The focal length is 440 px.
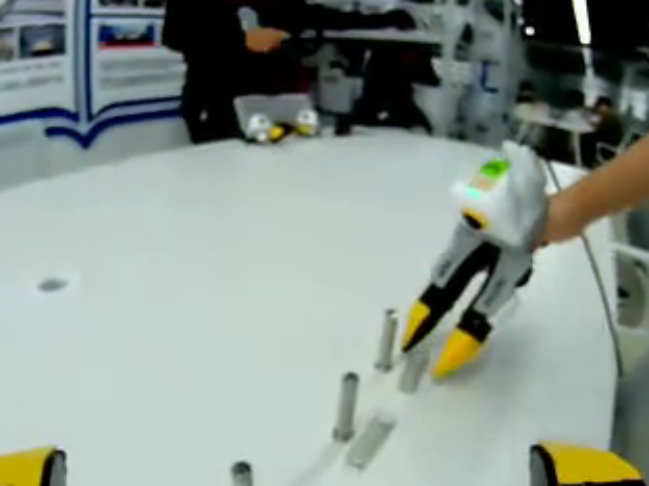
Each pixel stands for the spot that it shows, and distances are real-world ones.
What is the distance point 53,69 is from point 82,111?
11.52 inches

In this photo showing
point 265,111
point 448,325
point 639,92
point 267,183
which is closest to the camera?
point 448,325

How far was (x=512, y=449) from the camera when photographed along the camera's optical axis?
0.965 ft

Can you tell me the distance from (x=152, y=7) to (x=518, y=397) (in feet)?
8.538

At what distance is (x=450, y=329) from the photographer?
0.453 meters

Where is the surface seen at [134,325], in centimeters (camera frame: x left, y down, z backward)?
(19.4, 8.5, -41.8)

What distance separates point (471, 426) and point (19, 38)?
90.94 inches

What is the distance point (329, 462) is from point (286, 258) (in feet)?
1.124

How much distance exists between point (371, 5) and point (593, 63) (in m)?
3.124

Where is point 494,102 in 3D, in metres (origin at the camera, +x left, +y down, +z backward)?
(-1.352, -1.103, -3.188)

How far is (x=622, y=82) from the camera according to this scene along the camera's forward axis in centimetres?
377.1

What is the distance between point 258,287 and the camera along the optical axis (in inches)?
20.17

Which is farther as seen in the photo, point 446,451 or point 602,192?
point 602,192

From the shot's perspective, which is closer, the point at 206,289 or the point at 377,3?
the point at 206,289

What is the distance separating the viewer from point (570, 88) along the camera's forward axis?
4080 millimetres

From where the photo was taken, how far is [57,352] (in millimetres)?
357

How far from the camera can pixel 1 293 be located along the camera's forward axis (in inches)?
17.13

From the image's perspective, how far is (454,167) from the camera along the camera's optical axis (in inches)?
48.94

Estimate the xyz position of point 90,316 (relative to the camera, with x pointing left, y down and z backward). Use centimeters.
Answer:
(24.9, 7.9, -41.9)

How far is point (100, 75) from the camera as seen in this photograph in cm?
203.2

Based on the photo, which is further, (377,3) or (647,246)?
(377,3)

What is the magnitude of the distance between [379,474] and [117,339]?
0.277 metres

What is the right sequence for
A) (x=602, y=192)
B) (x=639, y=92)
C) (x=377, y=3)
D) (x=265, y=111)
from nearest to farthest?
1. (x=602, y=192)
2. (x=265, y=111)
3. (x=377, y=3)
4. (x=639, y=92)
